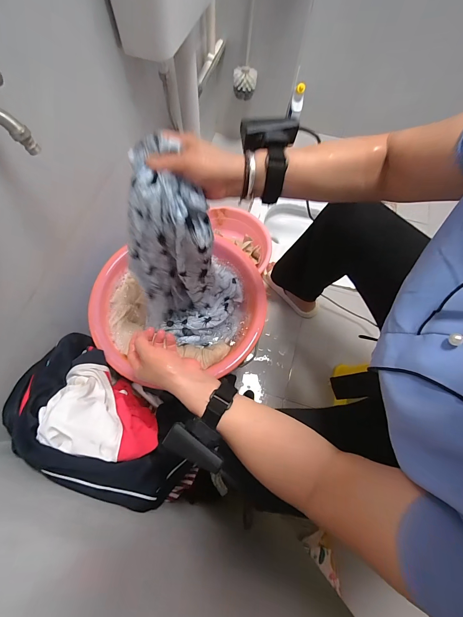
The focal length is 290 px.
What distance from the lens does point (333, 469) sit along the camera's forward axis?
293mm

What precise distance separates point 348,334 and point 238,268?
485 mm

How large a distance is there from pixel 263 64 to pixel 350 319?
1.010 metres

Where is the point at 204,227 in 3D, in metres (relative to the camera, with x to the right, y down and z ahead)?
(-0.036, -0.111, 0.391)

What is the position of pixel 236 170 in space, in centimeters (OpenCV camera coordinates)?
(0.6, -16.7, 34.6)

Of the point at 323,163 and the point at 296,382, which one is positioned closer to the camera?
the point at 323,163

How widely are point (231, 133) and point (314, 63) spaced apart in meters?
0.397

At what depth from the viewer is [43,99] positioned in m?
0.481

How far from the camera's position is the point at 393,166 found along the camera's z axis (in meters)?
0.343

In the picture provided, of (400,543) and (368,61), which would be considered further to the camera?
(368,61)

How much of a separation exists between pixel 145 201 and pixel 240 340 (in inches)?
12.80

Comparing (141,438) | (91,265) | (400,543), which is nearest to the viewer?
(400,543)

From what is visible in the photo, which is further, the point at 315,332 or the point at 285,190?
the point at 315,332

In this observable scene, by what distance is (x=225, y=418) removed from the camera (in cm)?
33.6

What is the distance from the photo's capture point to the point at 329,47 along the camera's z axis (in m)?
1.038

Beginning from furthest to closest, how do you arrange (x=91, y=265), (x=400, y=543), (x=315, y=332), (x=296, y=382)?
(x=315, y=332) → (x=296, y=382) → (x=91, y=265) → (x=400, y=543)

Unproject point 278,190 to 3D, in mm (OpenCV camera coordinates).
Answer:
(60, -154, 373)

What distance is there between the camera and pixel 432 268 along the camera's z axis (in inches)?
9.83

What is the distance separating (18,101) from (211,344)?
1.712 ft

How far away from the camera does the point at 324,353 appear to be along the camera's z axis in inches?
38.87

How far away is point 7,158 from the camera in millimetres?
393

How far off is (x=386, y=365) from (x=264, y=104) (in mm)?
1346

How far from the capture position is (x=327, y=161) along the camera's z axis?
353 millimetres
